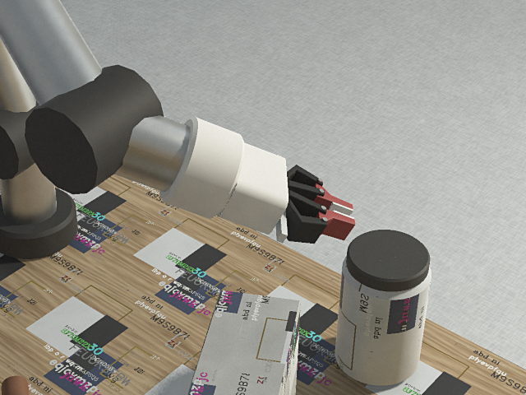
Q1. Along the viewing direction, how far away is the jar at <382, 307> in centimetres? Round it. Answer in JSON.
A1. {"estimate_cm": 99}

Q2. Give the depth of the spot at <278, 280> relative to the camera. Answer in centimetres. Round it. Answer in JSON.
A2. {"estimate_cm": 118}

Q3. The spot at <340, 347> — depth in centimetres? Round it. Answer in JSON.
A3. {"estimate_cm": 106}

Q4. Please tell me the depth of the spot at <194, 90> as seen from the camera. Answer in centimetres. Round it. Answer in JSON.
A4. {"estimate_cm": 286}

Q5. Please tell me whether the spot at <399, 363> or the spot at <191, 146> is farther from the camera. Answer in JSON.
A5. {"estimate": "spot at <399, 363>"}

